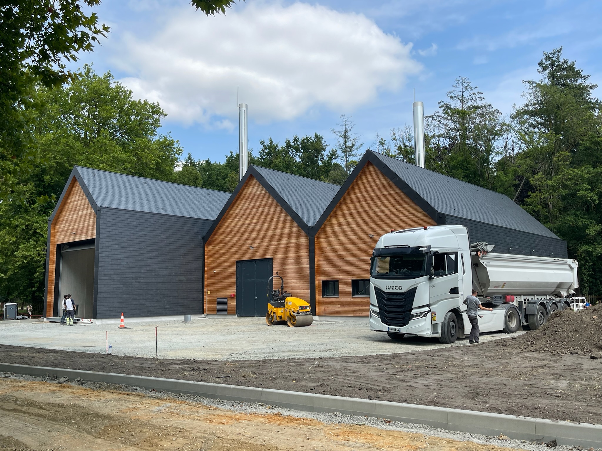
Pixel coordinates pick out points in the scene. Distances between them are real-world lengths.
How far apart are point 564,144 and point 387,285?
34.7 m

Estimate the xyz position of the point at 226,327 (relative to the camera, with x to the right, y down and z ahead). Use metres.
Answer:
(-3.50, 4.83, 24.77)

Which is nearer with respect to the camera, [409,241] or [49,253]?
[409,241]

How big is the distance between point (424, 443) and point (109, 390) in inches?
233

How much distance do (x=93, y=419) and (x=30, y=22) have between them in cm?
854

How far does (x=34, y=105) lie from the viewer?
13117mm

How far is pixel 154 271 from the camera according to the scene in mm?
31500

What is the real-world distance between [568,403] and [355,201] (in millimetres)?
19978

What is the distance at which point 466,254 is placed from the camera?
16750mm

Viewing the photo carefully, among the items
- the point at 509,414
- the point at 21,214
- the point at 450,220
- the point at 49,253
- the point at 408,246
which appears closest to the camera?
the point at 509,414

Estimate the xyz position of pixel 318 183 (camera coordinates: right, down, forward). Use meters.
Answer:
(1.23, -2.93, 36.31)

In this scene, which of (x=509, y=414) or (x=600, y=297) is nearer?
(x=509, y=414)

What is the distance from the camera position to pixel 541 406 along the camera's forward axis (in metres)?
7.21

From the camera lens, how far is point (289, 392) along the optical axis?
8.13 metres

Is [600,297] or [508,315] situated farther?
[600,297]

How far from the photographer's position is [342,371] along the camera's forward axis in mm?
10422

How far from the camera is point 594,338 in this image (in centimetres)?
1319

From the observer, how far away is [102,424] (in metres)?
6.93

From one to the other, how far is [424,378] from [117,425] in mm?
5427

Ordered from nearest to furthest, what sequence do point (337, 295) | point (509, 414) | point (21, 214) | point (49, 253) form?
point (509, 414), point (337, 295), point (49, 253), point (21, 214)

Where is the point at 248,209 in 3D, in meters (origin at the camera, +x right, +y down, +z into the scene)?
(-3.22, -1.01, 32.41)

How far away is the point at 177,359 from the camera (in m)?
12.6

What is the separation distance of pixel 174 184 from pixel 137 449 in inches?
1298
